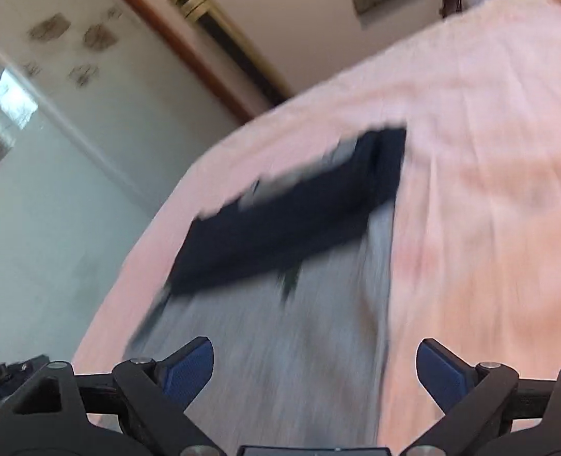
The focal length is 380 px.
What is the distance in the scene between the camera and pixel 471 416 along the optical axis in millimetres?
63

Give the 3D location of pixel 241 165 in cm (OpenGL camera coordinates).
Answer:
(-7.9, 12.5, -76.0)

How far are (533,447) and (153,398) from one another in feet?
0.250

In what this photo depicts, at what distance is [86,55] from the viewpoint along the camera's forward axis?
4.103ft

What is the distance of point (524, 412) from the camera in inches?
2.87

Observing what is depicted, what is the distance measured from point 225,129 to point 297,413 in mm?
1629

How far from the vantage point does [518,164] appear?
0.264m

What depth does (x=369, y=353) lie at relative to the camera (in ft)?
0.823

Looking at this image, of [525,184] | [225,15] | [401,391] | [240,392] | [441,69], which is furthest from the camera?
[225,15]

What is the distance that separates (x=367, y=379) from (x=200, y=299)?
28.8cm

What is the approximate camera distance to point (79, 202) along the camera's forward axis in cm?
107.5

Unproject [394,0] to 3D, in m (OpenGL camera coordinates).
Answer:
(0.413, 0.877, -1.238)

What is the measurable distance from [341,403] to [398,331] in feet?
0.207

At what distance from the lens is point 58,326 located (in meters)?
0.910

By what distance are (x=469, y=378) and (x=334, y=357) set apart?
7.31 inches

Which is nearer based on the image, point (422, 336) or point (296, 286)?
point (422, 336)

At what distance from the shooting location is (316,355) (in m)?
0.281

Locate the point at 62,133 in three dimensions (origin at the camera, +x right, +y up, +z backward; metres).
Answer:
(-0.715, 0.316, -1.083)

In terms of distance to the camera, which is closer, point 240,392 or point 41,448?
point 41,448

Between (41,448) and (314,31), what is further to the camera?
(314,31)

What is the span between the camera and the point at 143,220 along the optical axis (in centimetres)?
124.2

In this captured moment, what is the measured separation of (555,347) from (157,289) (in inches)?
22.95

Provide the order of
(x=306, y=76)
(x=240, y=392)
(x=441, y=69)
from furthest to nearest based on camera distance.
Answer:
(x=306, y=76) → (x=441, y=69) → (x=240, y=392)
